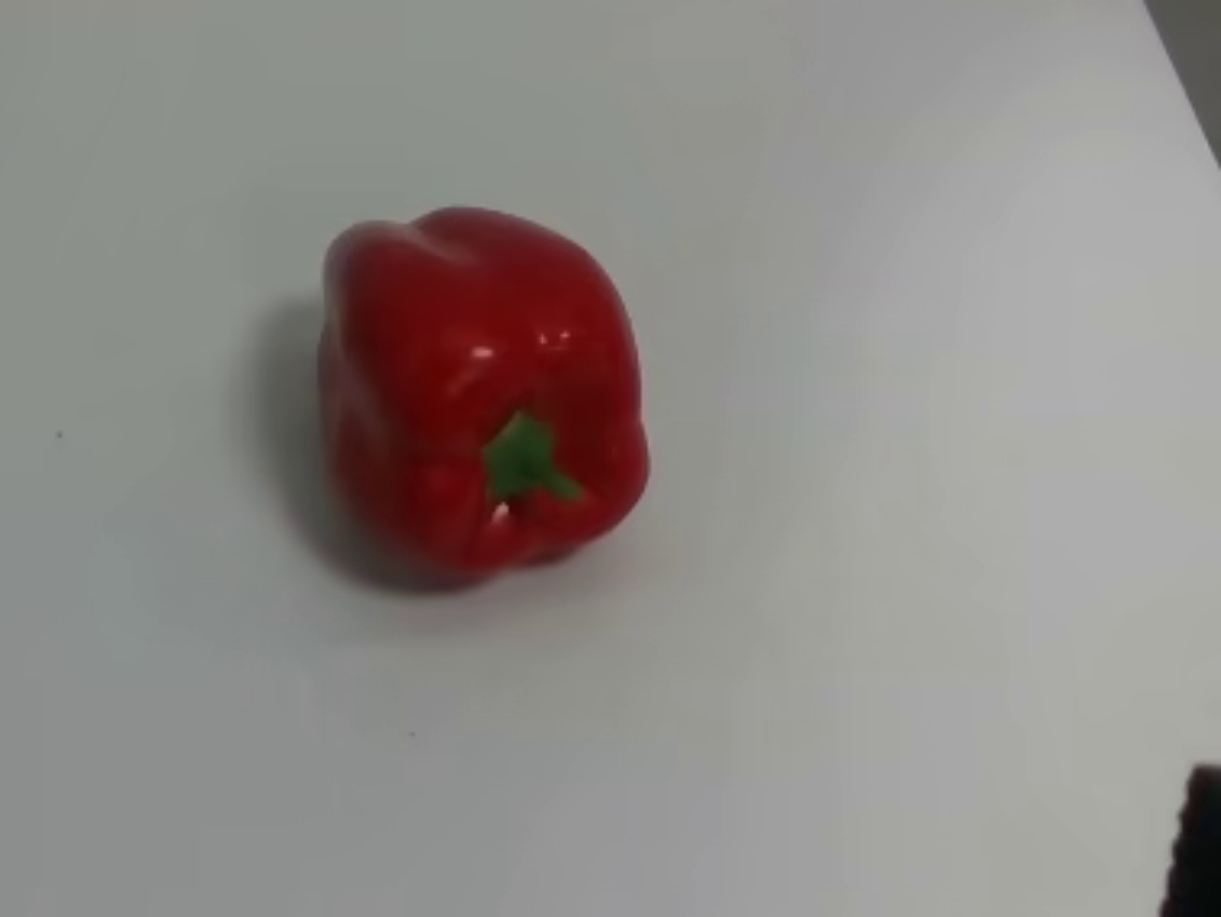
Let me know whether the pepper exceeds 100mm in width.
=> no
